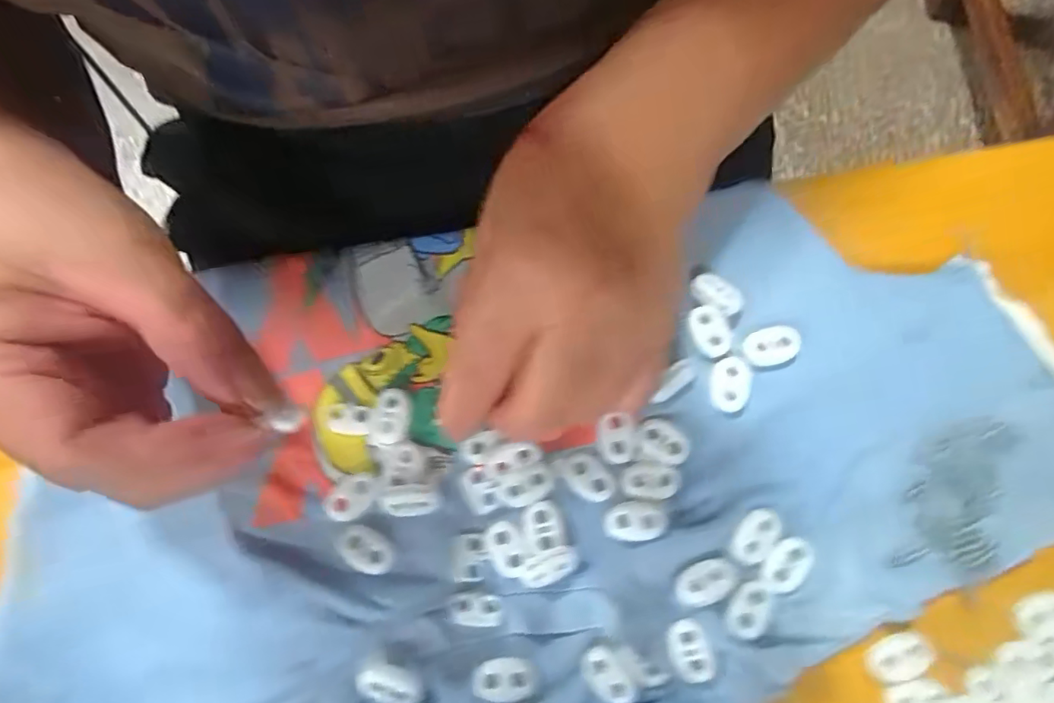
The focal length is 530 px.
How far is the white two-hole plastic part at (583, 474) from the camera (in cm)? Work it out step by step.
Endpoints: (568, 455), (606, 501)
Physical size ≈ 2.4 cm
Apparent size = √((606 - 568)² + (501 - 455)²) = 60 px
Distance from the camera = focal length · physical size / apparent size = 530 · 2.4 / 60 = 21.2 cm
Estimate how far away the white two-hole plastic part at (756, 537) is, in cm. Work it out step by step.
Endpoints: (775, 512), (736, 561)
Physical size ≈ 2.4 cm
Apparent size = √((775 - 736)² + (561 - 512)²) = 63 px
Distance from the camera = focal length · physical size / apparent size = 530 · 2.4 / 63 = 20.2 cm
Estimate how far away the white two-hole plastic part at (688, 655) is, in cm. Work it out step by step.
Endpoints: (691, 618), (691, 684)
Physical size ≈ 2.4 cm
Apparent size = 684 - 618 = 66 px
Distance from the camera = focal length · physical size / apparent size = 530 · 2.4 / 66 = 19.3 cm
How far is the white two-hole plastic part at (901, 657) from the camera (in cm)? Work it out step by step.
Endpoints: (866, 657), (935, 657)
Physical size ≈ 2.5 cm
Apparent size = 935 - 866 = 69 px
Distance from the camera = focal length · physical size / apparent size = 530 · 2.5 / 69 = 19.2 cm
